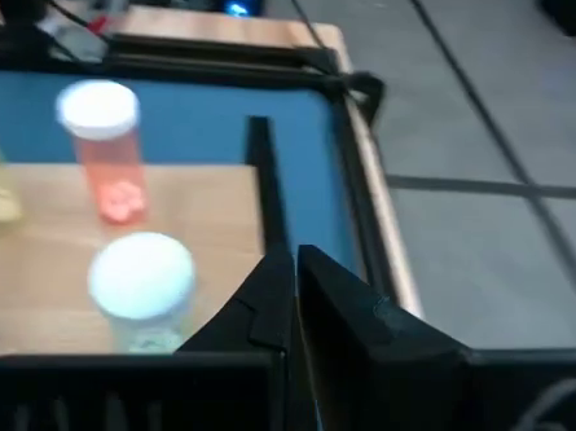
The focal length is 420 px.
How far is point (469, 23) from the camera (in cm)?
266.6
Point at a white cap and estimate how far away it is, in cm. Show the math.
Position in the image: (97, 105)
Endpoints: (57, 110), (137, 110)
Size in the image = 137 - 57 = 80 px
Real size ≈ 2.8 cm
Depth = focal length · real size / size in the image = 420 · 2.8 / 80 = 14.7 cm
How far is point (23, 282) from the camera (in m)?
0.170
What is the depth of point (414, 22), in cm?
257.3
